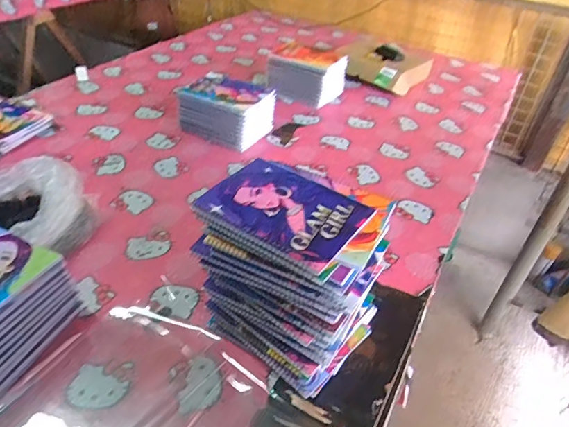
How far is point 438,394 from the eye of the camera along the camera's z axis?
1.643m

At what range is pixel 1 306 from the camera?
564 mm

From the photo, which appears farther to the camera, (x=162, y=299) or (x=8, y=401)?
(x=162, y=299)

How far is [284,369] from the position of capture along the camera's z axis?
1.979ft

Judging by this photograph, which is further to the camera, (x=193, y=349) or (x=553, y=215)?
(x=553, y=215)

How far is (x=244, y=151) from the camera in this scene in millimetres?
1097

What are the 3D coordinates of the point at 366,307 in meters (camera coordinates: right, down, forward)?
(0.125, 0.144, 0.669)

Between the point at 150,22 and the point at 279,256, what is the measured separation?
2516mm

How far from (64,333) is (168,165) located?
1.557 ft

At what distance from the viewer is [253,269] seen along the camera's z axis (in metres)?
0.549

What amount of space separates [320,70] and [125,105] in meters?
0.586

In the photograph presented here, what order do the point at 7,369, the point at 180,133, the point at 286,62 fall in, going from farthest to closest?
the point at 286,62 → the point at 180,133 → the point at 7,369

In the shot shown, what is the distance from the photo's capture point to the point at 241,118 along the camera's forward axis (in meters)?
1.038

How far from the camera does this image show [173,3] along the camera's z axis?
93.53 inches

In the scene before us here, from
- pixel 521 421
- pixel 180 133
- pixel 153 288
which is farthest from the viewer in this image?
pixel 521 421

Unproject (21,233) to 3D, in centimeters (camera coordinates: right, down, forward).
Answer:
(-42.6, 3.2, 70.8)

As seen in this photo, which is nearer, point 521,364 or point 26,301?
point 26,301

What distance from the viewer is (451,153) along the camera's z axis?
124.2 centimetres

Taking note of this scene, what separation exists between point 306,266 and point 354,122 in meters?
0.879

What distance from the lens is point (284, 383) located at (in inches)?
24.09

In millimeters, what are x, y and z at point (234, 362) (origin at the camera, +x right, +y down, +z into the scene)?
(-72, 216, 631)

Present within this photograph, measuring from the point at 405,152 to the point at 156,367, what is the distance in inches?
32.85

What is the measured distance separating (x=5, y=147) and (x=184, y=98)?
44.2 centimetres
